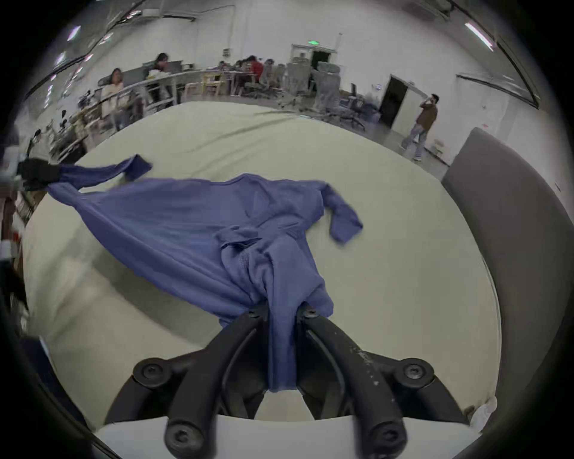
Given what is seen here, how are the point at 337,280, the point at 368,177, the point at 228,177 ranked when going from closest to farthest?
the point at 337,280, the point at 228,177, the point at 368,177

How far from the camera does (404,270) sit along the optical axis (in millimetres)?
299

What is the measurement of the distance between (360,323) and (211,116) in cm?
91.3

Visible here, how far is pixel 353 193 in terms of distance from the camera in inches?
16.87

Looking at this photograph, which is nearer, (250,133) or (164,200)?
(164,200)

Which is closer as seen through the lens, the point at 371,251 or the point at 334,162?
the point at 371,251

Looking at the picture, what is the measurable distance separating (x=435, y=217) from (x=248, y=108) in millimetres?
1066

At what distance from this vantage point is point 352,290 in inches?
9.97

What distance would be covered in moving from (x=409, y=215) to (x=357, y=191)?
19.5cm

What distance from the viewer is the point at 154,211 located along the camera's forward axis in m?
0.246

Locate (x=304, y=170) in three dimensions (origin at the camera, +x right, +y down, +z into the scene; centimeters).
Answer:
(4.6, -16.0, 44.1)

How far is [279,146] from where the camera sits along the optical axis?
0.509m

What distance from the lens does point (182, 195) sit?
27.9 cm

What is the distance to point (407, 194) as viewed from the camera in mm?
526

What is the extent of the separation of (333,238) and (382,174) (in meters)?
0.455

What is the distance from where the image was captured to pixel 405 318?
0.757 ft

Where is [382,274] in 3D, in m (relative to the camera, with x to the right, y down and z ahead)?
(0.180, 0.085, 0.283)

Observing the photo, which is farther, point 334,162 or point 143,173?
point 334,162

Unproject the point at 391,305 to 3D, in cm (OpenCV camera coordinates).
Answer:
(18.5, 13.4, 24.5)

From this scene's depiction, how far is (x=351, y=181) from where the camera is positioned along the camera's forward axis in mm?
465

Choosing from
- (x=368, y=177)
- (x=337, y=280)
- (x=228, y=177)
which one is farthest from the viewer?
(x=368, y=177)

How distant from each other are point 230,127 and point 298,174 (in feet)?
1.232

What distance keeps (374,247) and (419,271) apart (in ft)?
0.452
